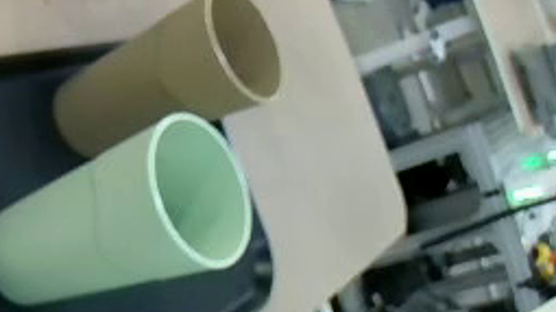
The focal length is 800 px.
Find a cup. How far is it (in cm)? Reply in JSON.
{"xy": [208, 64], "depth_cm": 49.8}
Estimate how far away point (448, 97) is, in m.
2.920
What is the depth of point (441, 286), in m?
2.664
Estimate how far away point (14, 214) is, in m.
0.482
